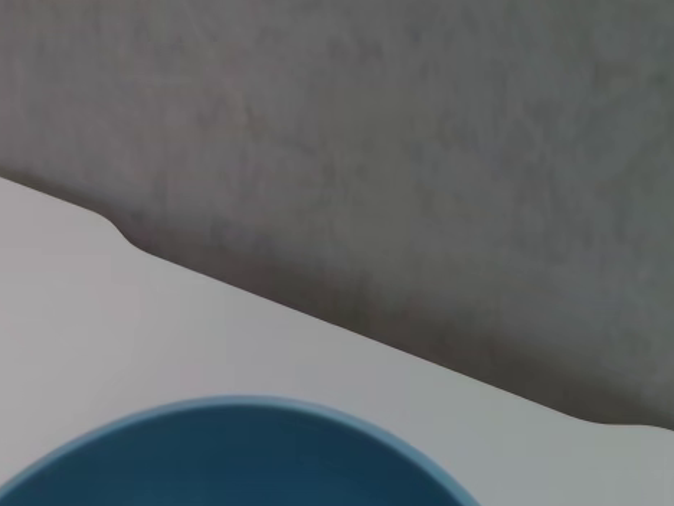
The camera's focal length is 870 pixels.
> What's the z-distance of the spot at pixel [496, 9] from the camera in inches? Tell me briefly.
The spot at pixel [496, 9] sits 18.5 in from the camera.
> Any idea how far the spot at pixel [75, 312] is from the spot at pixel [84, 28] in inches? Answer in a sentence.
The vector from the spot at pixel [75, 312] to the spot at pixel [84, 28] has a length of 7.3 in.
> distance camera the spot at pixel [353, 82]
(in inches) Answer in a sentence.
The camera sees the spot at pixel [353, 82] at a depth of 20.4 in.
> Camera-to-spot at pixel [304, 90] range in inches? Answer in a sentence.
In camera coordinates, the spot at pixel [304, 90] has a depth of 20.9 in.
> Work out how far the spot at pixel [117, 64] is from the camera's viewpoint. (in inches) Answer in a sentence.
The z-distance from the camera to the spot at pixel [117, 64] is 22.4 in.
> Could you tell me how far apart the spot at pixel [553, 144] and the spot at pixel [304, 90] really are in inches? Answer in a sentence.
The real-world distance between the spot at pixel [553, 144] and the spot at pixel [304, 90] is approximately 6.0 in.
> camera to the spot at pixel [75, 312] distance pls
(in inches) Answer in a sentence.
In this image, the depth of the spot at pixel [75, 312] is roughly 20.4 in.
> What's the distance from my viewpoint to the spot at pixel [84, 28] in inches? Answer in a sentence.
From where the picture was taken, the spot at pixel [84, 28] is about 22.2 in away.
